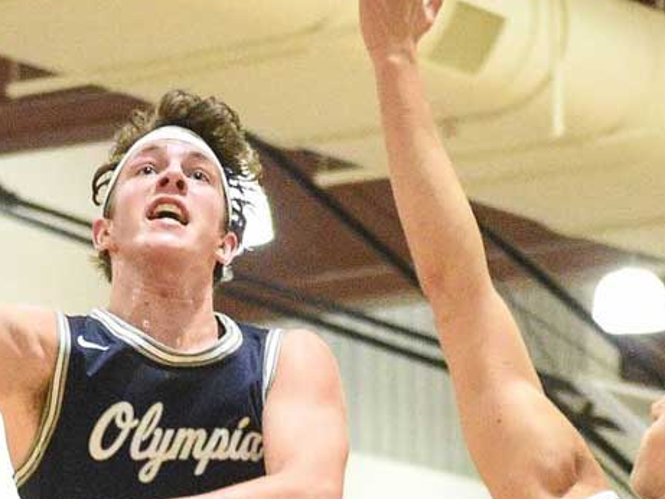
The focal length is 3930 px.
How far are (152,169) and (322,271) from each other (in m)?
14.1

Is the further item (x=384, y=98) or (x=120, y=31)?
(x=120, y=31)

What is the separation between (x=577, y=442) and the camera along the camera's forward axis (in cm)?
550

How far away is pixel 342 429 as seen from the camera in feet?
25.0

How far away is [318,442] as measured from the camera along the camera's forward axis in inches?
293

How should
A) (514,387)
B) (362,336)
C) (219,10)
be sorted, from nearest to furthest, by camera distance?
(514,387) < (219,10) < (362,336)

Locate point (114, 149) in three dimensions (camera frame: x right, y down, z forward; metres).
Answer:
(-0.46, -0.21, 8.32)

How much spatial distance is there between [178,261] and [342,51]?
6.14 m

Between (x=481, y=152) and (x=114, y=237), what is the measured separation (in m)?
7.93

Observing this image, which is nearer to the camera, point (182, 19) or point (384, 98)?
point (384, 98)

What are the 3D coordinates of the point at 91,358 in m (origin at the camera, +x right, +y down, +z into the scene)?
(-0.47, 0.21, 7.58)

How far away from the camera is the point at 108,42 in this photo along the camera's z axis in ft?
44.4

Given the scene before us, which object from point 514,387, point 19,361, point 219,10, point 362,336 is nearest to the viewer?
point 514,387

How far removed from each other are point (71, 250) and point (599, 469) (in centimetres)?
1573

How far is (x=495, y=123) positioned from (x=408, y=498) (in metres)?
9.60

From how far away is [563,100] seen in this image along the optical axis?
50.1 ft

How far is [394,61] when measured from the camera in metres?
5.66

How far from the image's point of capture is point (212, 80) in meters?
14.3

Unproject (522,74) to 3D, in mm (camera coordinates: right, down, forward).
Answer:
(719, -662, 14874)

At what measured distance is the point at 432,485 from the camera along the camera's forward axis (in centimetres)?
2518

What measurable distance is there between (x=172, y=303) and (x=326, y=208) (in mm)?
12399

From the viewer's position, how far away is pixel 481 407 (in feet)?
17.8
